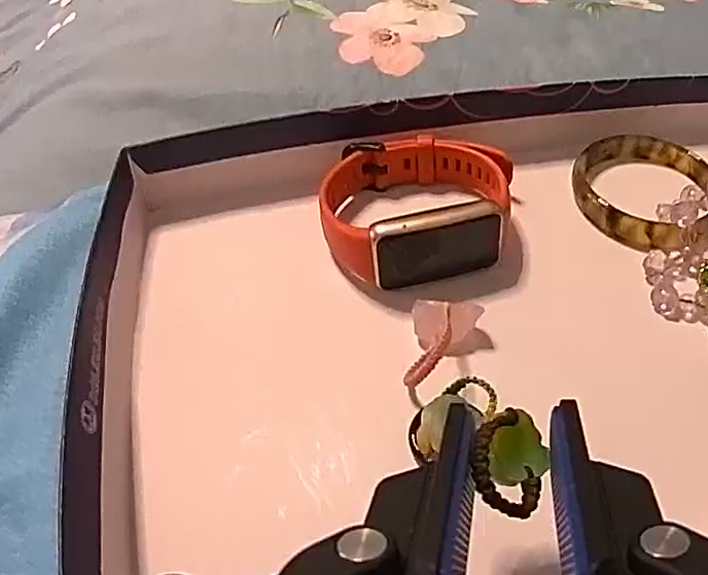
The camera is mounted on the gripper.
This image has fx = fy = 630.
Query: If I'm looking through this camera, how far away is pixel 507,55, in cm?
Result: 44.1 centimeters
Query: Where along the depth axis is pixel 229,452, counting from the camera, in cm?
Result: 17.2 centimeters
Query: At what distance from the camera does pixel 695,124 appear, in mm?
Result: 247 millimeters
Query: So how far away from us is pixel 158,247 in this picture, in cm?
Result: 23.2 centimeters
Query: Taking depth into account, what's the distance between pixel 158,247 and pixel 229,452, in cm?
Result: 9.3 centimeters
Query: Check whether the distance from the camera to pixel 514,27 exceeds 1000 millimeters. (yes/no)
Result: No
